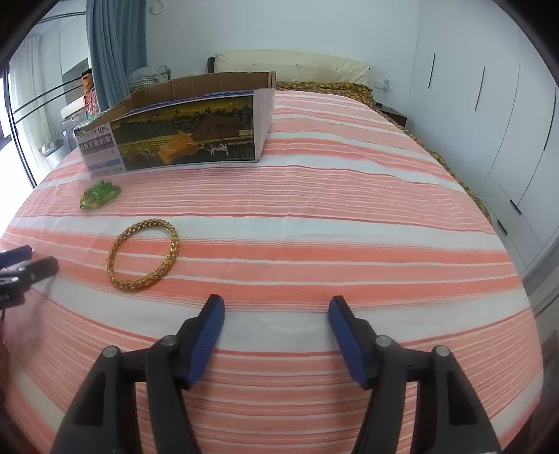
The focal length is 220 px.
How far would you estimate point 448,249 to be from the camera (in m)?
0.15

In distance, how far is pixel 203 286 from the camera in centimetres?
13.1

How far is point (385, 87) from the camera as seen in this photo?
185.6cm

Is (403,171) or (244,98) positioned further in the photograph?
(403,171)

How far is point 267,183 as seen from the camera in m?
0.21

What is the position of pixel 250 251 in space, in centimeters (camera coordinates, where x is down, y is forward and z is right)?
(0.7, 15.2, -1.7)

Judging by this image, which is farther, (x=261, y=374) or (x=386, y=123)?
(x=386, y=123)

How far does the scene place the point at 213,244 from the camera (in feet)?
0.51

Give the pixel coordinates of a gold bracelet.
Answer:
(143, 254)

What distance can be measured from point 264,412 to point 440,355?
0.09 metres

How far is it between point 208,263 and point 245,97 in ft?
0.54

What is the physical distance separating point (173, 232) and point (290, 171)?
0.448 ft

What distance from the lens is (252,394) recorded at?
8.9 cm

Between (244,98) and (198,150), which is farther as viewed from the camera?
(198,150)

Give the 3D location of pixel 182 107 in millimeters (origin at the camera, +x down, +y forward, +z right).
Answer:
(-143, 181, -98)

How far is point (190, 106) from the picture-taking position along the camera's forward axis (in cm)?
18.1

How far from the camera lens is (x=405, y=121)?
6.154 feet

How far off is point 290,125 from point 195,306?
32.5 centimetres
